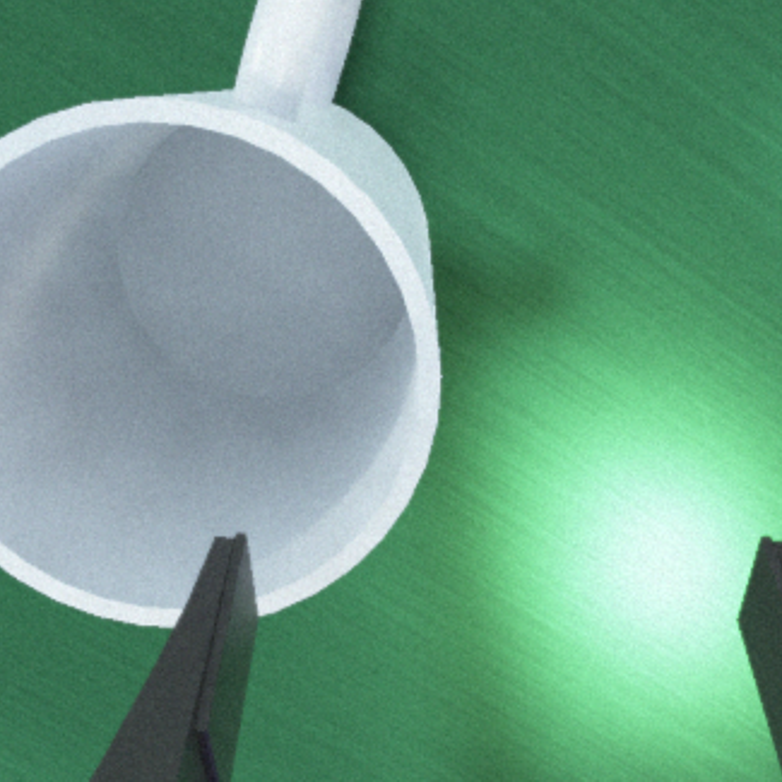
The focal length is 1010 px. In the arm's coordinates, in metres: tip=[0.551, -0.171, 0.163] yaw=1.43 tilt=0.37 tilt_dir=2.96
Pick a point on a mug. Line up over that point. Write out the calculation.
Mug: pixel (181, 323)
Going straight down, the gripper lands at: (462, 355)
Gap right in the picture ≈ -0.067 m
Gap up in the picture ≈ 0.009 m
Picture right, in the arm's axes = (cos(yaw), sin(yaw)) = (cos(1.43), sin(1.43)) = (0.140, 0.990)
Picture up, in the arm's axes = (-sin(yaw), cos(yaw)) = (-0.990, 0.140)
Move = gap right · picture right + gap up · picture up = -0.067 · (0.140, 0.990) + 0.009 · (-0.990, 0.140) = (-0.018, -0.065) m
New position = tip + move = (0.551, -0.171) + (-0.018, -0.065) = (0.533, -0.236) m
Length of the move = √((-0.018)² + (-0.065)²) = 0.067 m
Lined up already (within 0.02 m)? 0.067 ≥ 0.02, so no
